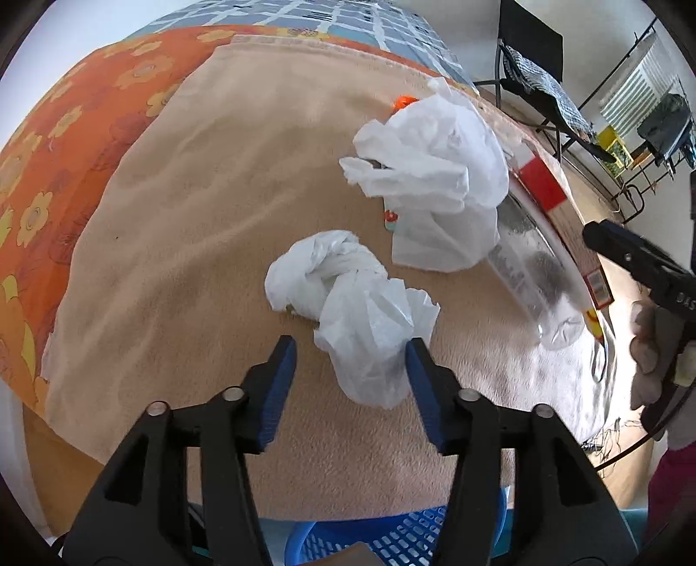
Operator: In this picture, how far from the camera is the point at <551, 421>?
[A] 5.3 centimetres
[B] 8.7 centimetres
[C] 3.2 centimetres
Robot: A
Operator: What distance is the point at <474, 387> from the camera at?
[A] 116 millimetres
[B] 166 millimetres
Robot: B
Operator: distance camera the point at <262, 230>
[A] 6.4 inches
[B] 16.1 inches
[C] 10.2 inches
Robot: A
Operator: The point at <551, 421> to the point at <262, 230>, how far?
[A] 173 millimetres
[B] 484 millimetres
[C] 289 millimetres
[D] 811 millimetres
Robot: A
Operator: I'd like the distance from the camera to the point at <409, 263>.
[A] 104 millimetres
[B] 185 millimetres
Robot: B
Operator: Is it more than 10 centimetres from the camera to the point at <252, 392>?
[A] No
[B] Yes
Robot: A
